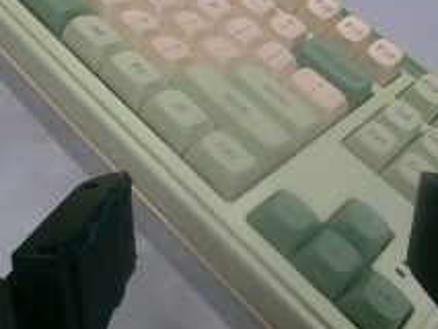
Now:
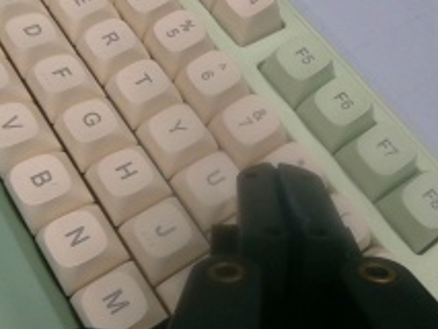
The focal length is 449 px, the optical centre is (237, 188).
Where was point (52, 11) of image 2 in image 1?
out of view
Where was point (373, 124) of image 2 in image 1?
out of view
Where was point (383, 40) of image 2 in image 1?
out of view
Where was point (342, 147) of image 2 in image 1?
out of view
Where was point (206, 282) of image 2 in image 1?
on the gripper
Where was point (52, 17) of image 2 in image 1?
out of view
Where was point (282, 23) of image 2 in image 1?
out of view
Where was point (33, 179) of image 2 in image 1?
out of view
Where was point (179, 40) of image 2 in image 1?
out of view
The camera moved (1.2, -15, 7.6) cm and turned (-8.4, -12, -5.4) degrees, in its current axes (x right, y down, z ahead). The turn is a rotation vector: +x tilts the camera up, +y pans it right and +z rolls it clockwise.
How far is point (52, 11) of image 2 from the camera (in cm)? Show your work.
Same point in image 1: out of view, so can't triangulate
Depth ≈ 14.4 cm
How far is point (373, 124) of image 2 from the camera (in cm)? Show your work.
Same point in image 1: out of view, so can't triangulate
Depth ≈ 13.2 cm
